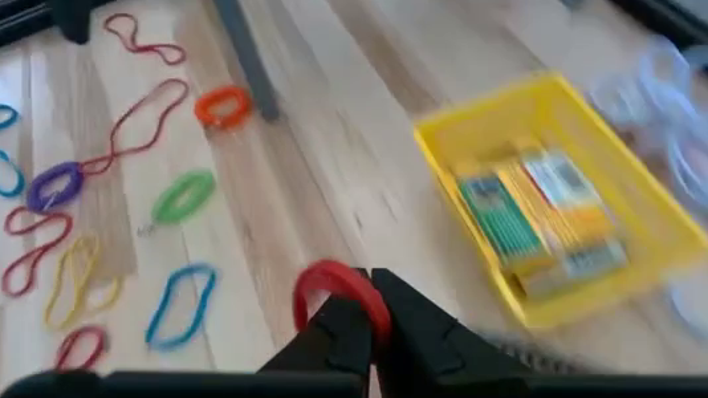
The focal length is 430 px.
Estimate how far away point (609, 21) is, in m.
0.393
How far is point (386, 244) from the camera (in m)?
0.326
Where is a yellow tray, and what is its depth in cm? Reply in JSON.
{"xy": [538, 112], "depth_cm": 32.1}
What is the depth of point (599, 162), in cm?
28.6
